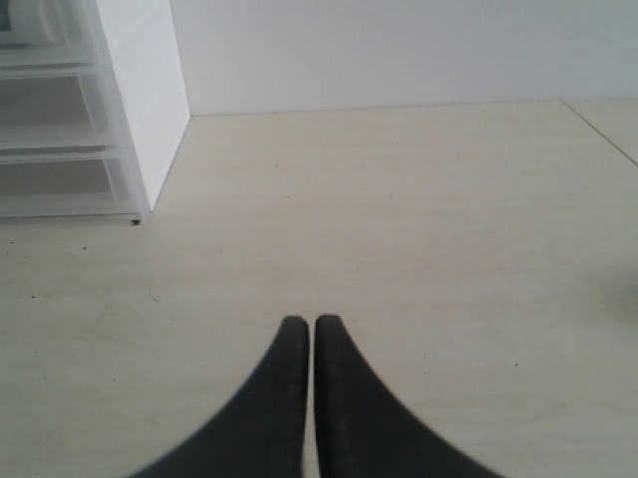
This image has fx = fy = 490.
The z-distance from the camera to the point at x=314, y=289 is 0.387 m.
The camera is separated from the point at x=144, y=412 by 0.303 m.
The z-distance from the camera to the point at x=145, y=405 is 0.307 m.
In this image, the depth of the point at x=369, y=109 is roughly 0.672 m.
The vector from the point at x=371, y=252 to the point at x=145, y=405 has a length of 0.210 m.
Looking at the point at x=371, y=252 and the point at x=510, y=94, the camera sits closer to the point at x=371, y=252.
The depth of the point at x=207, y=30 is 0.607 m.
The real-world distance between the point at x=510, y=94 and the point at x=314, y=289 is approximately 0.443 m.
